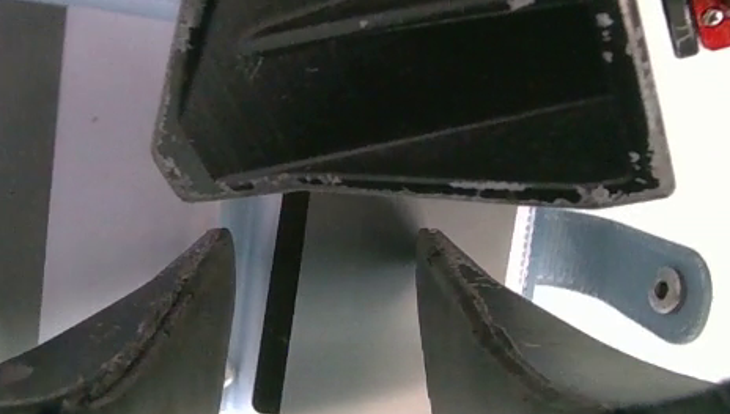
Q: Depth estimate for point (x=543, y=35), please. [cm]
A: That's 7.6 cm.
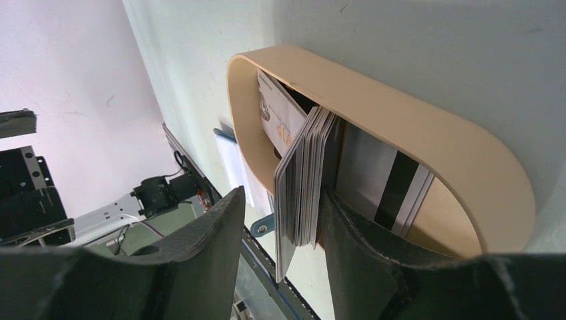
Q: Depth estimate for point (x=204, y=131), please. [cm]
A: That's 50.3 cm.
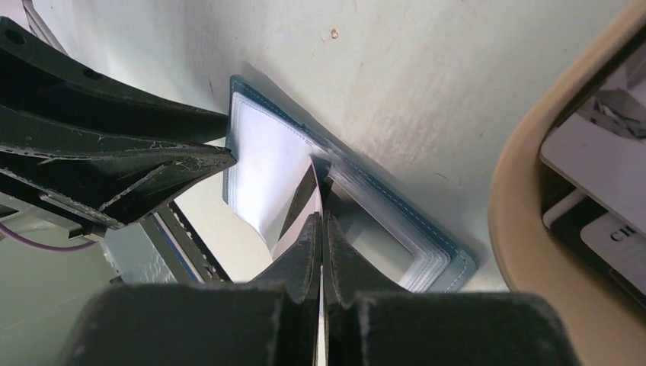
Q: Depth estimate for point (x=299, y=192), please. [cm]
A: That's 17.9 cm.
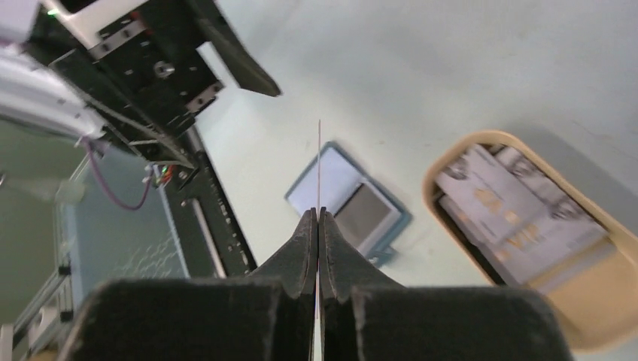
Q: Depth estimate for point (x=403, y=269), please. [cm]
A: That's 35.4 cm.
